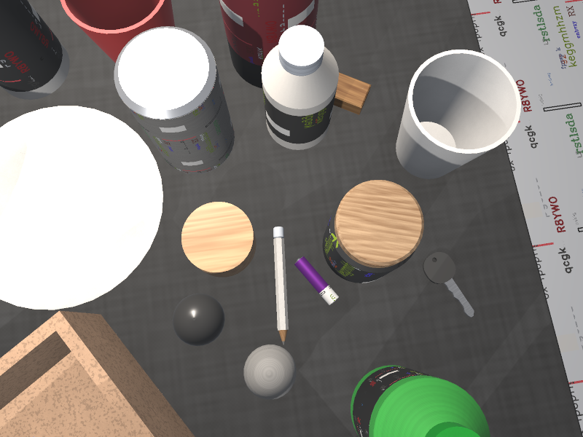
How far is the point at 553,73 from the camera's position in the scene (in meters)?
1.212

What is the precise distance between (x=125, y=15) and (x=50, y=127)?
4.67 inches

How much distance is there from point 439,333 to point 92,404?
0.915 feet

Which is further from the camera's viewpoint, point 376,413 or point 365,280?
point 365,280

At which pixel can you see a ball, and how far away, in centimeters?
(270, 371), 35.7 centimeters

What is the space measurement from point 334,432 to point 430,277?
5.71 inches

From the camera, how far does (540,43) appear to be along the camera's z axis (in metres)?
1.230

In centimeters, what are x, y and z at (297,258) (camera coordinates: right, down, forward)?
(0.5, 3.4, 41.5)

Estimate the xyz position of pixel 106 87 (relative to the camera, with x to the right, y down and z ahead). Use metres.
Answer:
(-0.166, -0.118, 0.448)

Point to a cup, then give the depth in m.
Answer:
(455, 112), 0.413 m

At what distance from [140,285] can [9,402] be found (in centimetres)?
13.1

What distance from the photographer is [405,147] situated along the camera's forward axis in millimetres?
393

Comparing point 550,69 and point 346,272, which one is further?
point 550,69

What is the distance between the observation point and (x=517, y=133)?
1.178 metres

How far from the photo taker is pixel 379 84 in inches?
17.75

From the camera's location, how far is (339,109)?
1.460 feet

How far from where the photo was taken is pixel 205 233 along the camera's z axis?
384mm

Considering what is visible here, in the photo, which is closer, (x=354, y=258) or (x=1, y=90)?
(x=354, y=258)

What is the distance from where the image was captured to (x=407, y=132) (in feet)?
1.208
